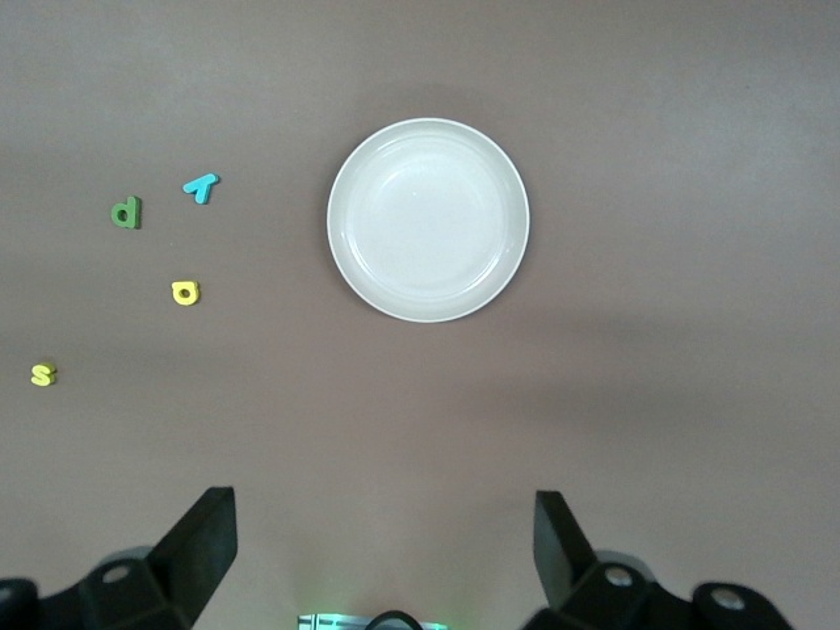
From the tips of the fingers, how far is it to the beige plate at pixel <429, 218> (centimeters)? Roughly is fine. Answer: 39 cm
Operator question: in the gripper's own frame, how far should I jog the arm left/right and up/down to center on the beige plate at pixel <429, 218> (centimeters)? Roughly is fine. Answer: right 2 cm / up 12 cm
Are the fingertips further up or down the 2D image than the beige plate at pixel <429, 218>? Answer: down
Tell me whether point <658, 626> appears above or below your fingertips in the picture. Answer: below
